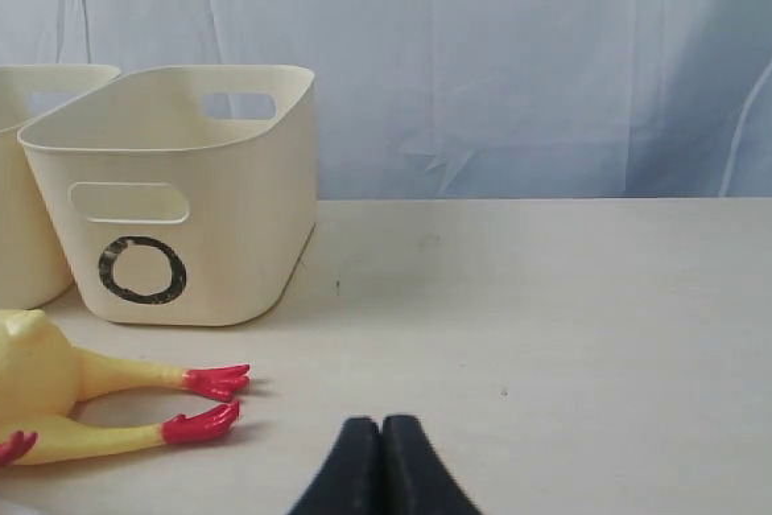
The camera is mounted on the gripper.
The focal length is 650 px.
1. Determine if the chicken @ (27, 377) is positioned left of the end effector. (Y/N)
Y.
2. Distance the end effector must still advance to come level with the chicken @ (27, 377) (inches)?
9
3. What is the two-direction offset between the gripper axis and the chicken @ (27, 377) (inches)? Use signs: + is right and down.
(-8, 4)
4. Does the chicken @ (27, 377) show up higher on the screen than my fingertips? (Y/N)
Y.
